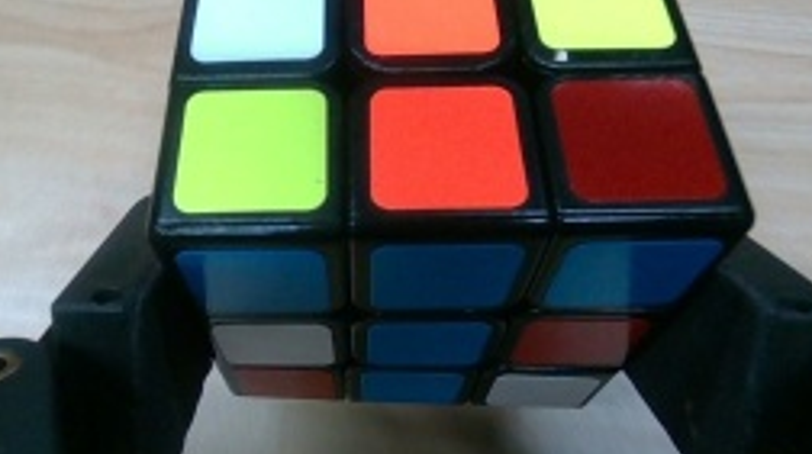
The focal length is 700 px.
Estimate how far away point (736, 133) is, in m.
0.164
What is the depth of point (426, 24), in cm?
7.2
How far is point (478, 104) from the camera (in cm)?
6.7
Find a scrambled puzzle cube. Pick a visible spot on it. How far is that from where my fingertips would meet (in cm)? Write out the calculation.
Where the fingertips would meet: pixel (399, 243), depth ≈ 11.2 cm
Scrambled puzzle cube: pixel (436, 88), depth ≈ 6.8 cm
Ahead = object depth − fingertip depth = 6.8 − 11.2 = -4.4 cm
Right of the fingertips ≈ 0.0 cm
Down from the fingertips ≈ -1.8 cm
Total distance = √(ahead² + right² + down²) = √((-4.4)² + 0.0² + (-1.8)²) = 4.8 cm
